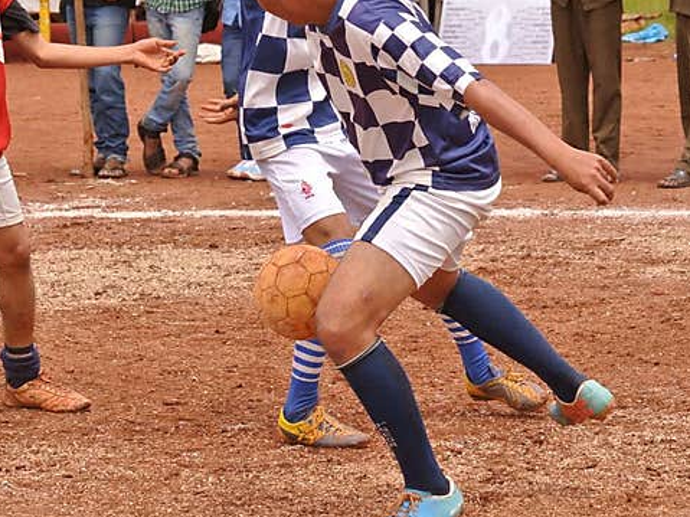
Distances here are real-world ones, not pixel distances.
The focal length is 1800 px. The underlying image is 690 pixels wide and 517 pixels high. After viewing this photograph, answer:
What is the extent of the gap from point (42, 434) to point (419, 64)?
2.26 m

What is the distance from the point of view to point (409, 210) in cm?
514

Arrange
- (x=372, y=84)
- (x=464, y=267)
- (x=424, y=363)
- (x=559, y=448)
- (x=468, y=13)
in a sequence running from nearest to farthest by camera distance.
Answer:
(x=372, y=84)
(x=559, y=448)
(x=424, y=363)
(x=464, y=267)
(x=468, y=13)

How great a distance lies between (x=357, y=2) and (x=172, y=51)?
1.56 m

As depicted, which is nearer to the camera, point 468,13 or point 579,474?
point 579,474

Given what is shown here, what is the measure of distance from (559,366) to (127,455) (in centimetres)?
151

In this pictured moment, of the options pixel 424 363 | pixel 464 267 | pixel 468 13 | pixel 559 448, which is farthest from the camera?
pixel 468 13

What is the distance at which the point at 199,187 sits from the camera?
11998 millimetres

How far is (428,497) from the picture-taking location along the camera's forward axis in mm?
5130

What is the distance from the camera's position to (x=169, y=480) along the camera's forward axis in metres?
5.83

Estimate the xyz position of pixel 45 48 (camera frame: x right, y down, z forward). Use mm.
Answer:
(-1097, -771, 6558)

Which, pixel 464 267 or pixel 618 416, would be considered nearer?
pixel 618 416

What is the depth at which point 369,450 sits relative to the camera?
20.4 feet

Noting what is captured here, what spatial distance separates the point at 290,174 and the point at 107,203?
5.35 m

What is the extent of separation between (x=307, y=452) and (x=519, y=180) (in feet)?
20.5

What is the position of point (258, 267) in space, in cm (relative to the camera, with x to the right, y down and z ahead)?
(-44, 4, 922)

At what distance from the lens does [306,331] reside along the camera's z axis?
5.28 metres

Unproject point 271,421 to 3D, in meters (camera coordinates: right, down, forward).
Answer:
(-0.27, 0.60, 6.58)

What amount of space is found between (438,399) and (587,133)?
5656 millimetres

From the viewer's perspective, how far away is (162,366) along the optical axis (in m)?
7.41

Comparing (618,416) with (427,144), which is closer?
(427,144)

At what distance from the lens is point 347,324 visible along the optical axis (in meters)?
4.96

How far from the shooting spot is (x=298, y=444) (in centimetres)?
626
